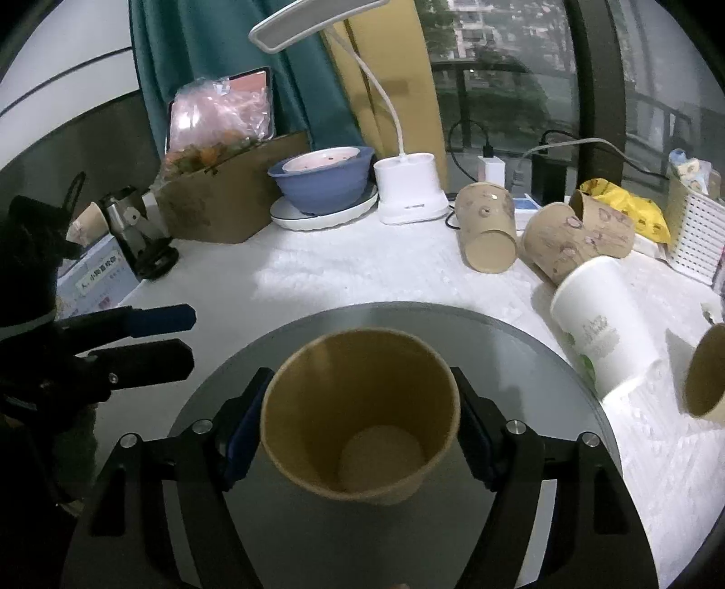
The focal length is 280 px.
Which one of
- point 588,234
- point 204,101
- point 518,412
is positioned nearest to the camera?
point 518,412

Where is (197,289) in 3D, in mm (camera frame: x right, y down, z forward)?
(-217, -10, 332)

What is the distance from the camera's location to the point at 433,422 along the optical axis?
0.374 ft

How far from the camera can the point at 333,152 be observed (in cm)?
43.3

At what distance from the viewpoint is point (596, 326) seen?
0.416 feet

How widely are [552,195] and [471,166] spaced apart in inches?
7.59

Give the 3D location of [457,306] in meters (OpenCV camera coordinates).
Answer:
(0.086, 0.009, 0.235)

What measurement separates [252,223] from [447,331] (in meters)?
0.350

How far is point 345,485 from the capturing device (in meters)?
0.133

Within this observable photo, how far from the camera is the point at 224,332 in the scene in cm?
25.7

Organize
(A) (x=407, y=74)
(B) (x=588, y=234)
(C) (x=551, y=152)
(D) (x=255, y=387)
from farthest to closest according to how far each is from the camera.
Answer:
(A) (x=407, y=74), (C) (x=551, y=152), (B) (x=588, y=234), (D) (x=255, y=387)

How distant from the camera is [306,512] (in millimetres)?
122

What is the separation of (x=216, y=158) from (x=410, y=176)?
31.5cm

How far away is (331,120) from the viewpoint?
0.406 m

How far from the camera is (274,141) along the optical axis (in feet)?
1.355

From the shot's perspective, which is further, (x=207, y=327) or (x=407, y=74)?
(x=407, y=74)

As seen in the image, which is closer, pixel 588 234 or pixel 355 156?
pixel 588 234

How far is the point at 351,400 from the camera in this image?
139 mm

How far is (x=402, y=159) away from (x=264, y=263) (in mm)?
247

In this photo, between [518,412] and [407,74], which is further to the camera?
[407,74]

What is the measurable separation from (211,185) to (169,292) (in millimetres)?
166

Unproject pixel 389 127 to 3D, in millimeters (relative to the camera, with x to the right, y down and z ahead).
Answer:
(46, -254, 364)

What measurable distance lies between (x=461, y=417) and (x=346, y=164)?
33.8cm
